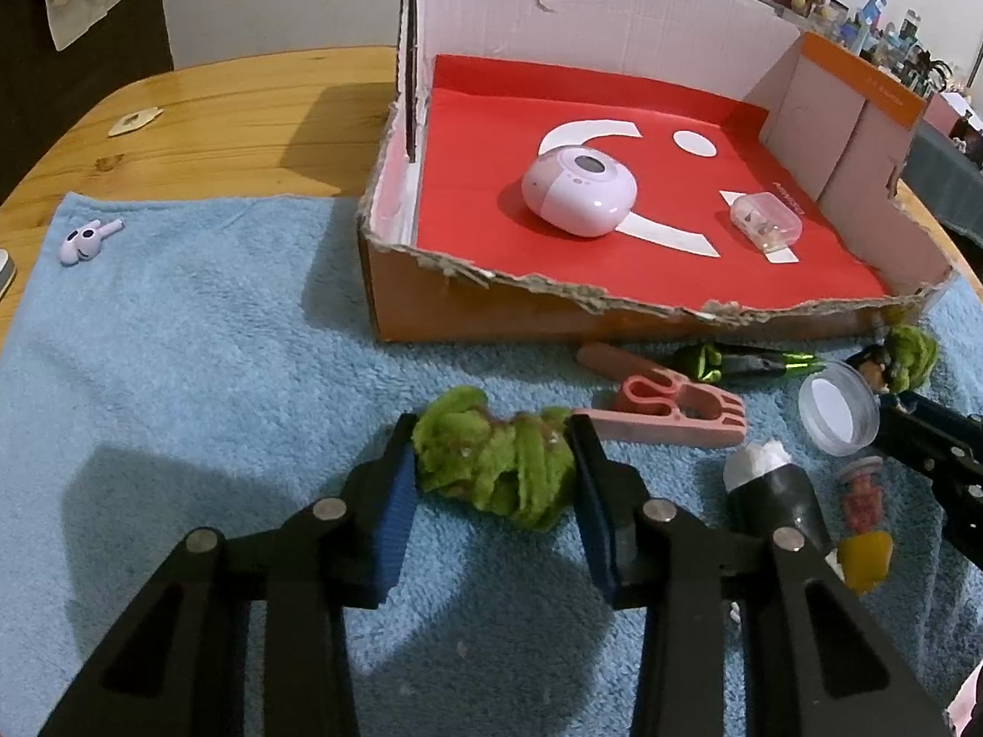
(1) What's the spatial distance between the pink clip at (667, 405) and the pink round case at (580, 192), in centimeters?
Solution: Close to 8.8cm.
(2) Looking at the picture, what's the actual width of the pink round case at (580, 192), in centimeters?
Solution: It measures about 4.5cm.
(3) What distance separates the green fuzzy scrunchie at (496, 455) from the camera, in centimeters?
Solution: Roughly 9.5cm.
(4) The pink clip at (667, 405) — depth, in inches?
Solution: That's 5.0in.
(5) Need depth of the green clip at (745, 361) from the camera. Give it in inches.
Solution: 5.2in, roughly.
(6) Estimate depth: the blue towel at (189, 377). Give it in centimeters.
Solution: About 12.6cm.
